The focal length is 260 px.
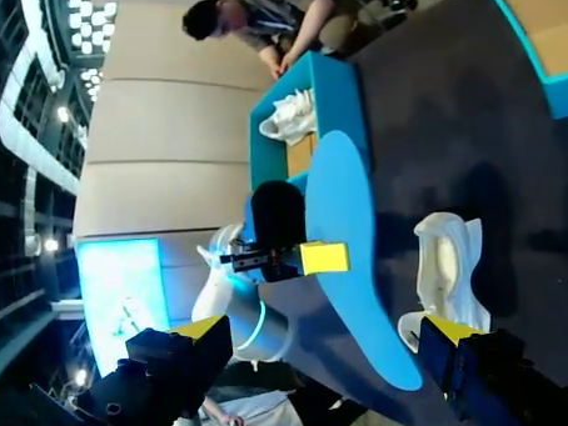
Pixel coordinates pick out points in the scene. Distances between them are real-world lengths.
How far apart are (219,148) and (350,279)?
92.54 inches

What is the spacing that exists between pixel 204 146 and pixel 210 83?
671mm

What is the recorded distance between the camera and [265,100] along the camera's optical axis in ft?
2.458

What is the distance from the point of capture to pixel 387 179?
1.740 feet

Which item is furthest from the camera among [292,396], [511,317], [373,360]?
[292,396]

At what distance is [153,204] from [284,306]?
1459 mm

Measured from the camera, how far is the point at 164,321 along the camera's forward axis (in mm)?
1622

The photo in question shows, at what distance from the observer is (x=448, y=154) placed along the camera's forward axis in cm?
39.8

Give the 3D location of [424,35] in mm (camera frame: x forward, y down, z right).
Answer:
(407, -386, 278)

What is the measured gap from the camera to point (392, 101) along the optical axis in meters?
0.505

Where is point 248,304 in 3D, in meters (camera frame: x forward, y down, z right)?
(0.413, 0.148, -0.062)

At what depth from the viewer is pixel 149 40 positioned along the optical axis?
190.5cm

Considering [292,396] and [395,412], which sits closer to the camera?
[395,412]

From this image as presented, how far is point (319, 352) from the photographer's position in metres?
0.771

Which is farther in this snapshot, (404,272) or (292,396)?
(292,396)

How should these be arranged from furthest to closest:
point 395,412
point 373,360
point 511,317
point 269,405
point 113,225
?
point 113,225 > point 269,405 > point 395,412 > point 511,317 > point 373,360

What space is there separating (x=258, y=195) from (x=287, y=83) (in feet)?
1.619

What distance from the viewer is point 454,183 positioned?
39.1 centimetres

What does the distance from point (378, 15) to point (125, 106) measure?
2131mm

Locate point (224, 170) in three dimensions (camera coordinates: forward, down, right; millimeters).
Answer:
(2340, -384, -545)

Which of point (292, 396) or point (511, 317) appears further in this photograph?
point (292, 396)

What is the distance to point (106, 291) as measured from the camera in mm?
1457

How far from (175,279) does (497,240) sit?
197.9 centimetres
